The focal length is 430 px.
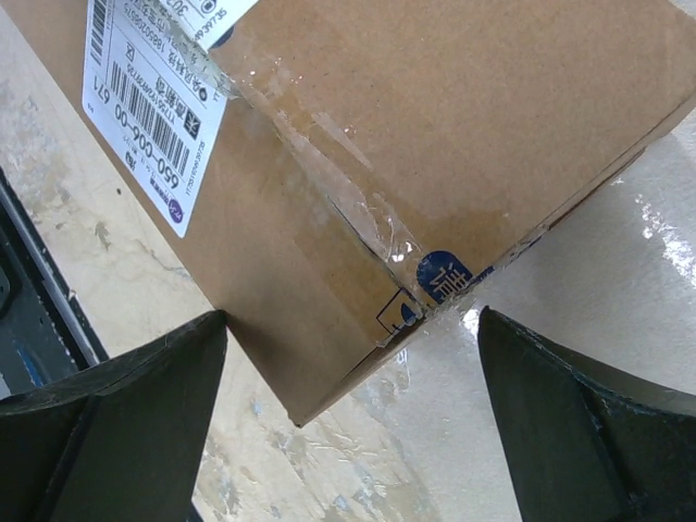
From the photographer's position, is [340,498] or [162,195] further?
[340,498]

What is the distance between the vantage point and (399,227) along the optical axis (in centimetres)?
10.5

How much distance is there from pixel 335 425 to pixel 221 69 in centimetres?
19.5

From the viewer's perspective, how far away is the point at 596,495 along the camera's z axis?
0.251 ft

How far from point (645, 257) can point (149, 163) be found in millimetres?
188

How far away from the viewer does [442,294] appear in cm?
10.3

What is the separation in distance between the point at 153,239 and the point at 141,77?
184 mm

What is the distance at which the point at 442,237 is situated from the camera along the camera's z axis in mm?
102

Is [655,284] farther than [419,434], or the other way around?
[419,434]

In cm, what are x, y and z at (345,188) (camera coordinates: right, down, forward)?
(-0.3, -2.0, 10.8)

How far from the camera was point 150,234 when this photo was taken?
0.301 metres

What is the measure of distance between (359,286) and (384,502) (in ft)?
0.574

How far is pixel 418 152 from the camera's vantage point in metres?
0.101

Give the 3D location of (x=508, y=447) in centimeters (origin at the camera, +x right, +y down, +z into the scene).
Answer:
(4.3, 5.1, 12.1)

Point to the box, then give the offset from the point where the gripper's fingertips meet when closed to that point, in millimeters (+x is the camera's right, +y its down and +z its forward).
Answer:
(457, 131), offset (24, -49, -53)

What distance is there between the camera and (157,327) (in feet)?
1.012

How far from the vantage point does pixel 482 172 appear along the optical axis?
97 mm

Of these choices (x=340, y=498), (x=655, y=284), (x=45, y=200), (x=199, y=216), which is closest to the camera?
(x=199, y=216)
